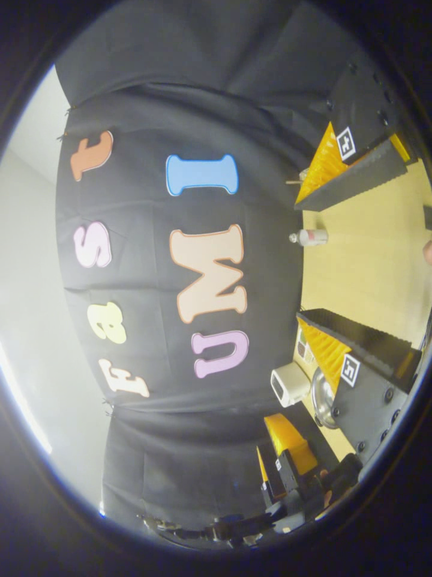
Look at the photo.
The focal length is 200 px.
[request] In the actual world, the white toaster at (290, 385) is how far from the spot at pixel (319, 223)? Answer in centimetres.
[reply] 76.6 centimetres
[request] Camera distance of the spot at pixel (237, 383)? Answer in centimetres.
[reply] 91.2 centimetres
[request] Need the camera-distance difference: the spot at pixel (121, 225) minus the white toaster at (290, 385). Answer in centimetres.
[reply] -17.3 centimetres
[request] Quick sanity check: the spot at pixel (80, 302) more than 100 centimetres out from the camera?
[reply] No
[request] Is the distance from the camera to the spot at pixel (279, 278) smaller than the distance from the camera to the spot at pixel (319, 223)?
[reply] No
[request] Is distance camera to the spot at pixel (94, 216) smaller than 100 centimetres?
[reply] Yes
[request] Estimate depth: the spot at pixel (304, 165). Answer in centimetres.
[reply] 66.6 centimetres
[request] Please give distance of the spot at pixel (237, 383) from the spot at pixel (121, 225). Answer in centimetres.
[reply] 95.2 centimetres
